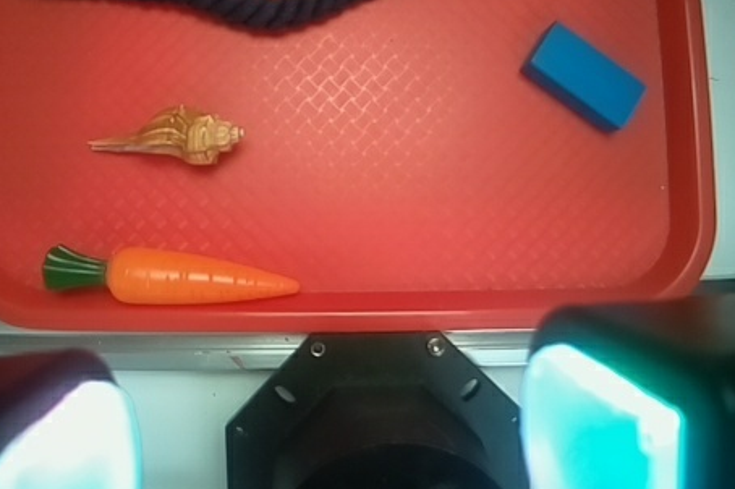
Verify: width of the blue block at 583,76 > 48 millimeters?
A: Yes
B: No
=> B
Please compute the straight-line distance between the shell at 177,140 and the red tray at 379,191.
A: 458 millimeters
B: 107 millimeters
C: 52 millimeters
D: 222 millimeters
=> B
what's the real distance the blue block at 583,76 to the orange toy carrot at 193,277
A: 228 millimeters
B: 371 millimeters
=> A
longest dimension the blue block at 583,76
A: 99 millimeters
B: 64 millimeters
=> B
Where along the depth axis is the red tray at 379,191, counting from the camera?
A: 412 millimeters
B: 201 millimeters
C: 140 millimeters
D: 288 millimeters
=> D
